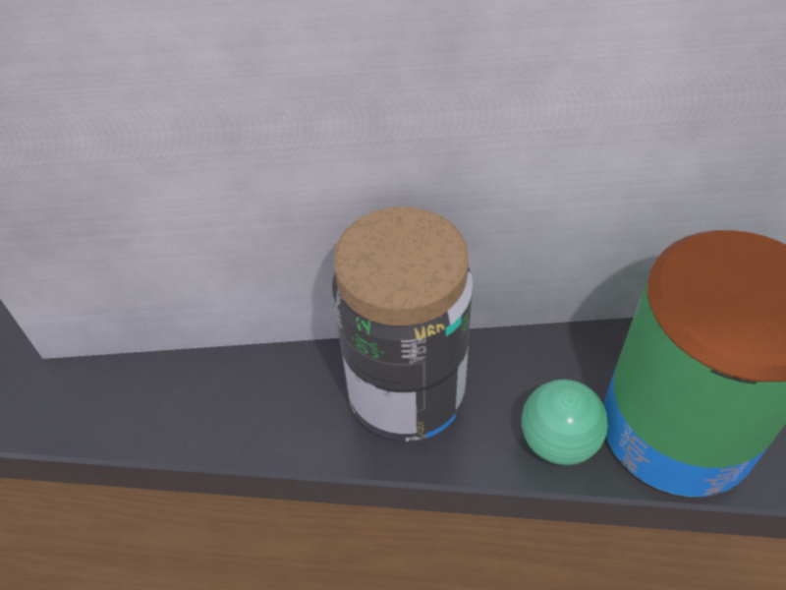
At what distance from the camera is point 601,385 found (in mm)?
402

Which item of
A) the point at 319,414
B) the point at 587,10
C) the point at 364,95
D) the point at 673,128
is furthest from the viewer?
the point at 319,414

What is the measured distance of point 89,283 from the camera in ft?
1.24

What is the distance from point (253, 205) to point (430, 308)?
0.319 ft

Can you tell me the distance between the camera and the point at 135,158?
318 millimetres

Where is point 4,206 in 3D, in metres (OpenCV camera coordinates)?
(-0.168, -0.038, 0.334)

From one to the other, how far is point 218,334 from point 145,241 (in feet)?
0.26

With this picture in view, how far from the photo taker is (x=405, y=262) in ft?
1.02

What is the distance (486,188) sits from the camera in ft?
1.13

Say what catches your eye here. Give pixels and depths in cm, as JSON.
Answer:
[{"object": "ball", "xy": [564, 422], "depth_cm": 34.8}]

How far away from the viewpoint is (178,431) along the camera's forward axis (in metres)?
0.39

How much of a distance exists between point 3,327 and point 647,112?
1.179 feet

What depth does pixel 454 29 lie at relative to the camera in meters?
0.28

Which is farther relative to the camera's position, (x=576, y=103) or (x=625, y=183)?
(x=625, y=183)

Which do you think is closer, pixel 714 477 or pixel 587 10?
pixel 587 10

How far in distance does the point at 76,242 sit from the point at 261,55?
0.14m

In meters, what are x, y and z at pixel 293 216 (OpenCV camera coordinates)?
(-0.045, -0.035, 0.350)

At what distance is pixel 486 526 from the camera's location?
1330mm
